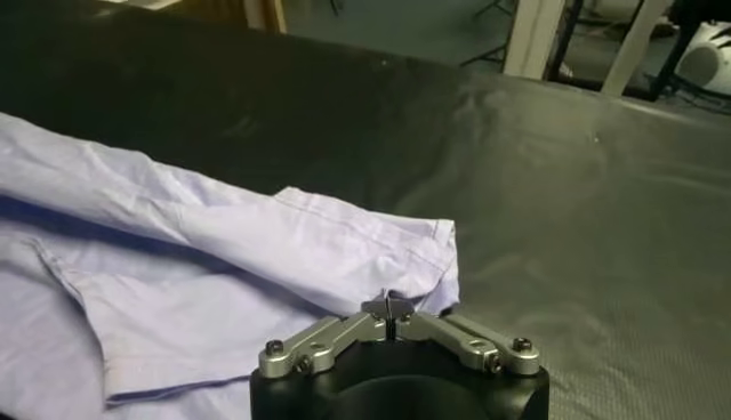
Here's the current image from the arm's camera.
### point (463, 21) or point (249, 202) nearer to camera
point (249, 202)

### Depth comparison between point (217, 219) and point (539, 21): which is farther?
point (539, 21)

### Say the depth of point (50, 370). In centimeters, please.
22.9

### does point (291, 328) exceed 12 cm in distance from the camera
Yes

